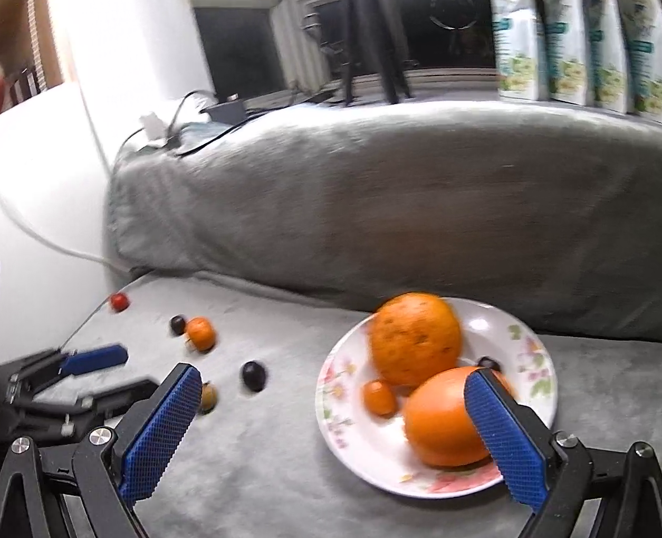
(1) Is the point at (354, 376) more in the foreground than the point at (134, 58)?
Solution: yes
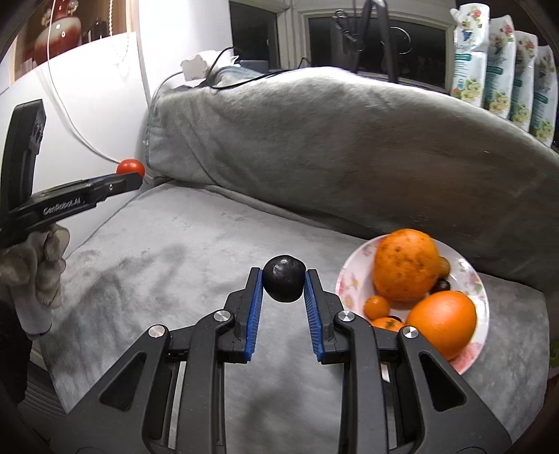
(2) Is the point at (167, 231) more in the foreground than the point at (193, 311)?
Solution: no
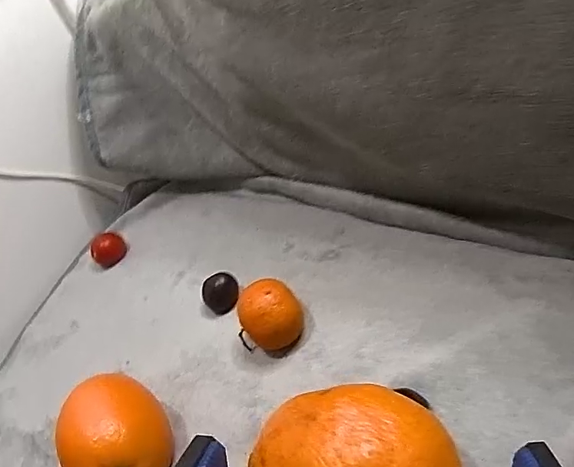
(3) Is the point at (209, 325) more in the foreground than the point at (514, 125)?
Solution: no
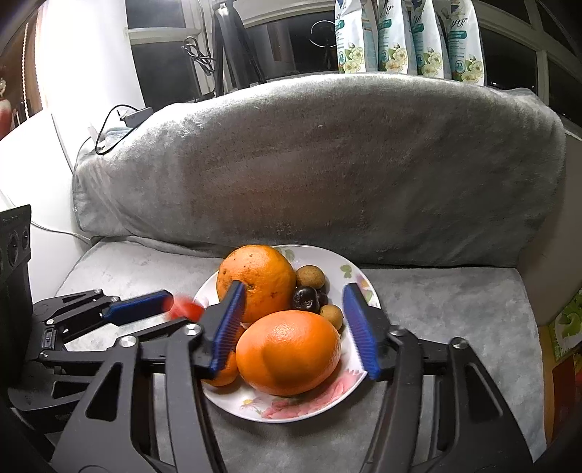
(4) Is the point at (381, 253) more in the foreground than the point at (158, 370)?
Solution: no
